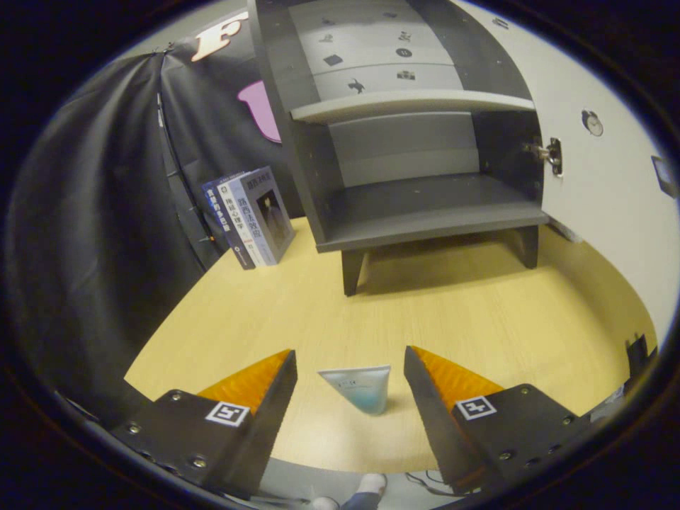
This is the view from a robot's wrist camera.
The spot at 498,197 is at a depth of 355 mm.
The depth at the spot at 184,399 is 61 mm.
From the spot at 271,179 to the spot at 498,197 it is 555 mm.
The camera is separated from the spot at 329,231 by 385 mm.
The distance from the camera to the spot at 290,234 is 686 mm.
The distance between the lens and the spot at 267,265 is 600 mm.
